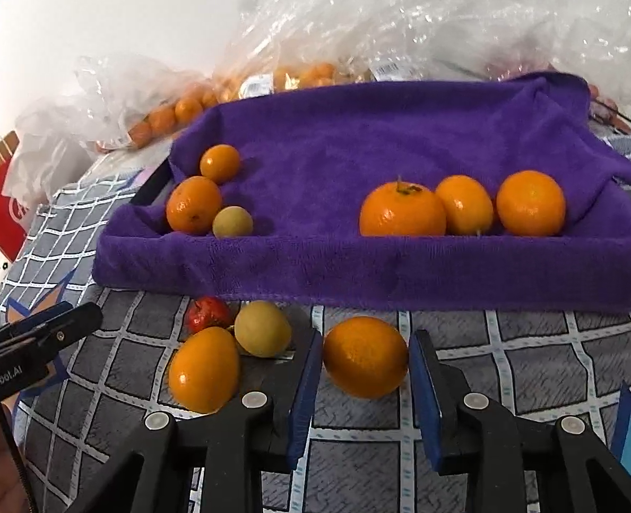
**I want to know how far the point at <377, 470> is from the point at <560, 309>. (in m)**
It's about 0.110 meters.

**Roughly how far is the point at <240, 220> from the point at <512, 327> in the actual scene in m?**
Straight line: 0.158 meters.

**How far away does the point at <590, 320> sit from the point where this was shot in m?**
It's roughly 0.113 meters from the lens.

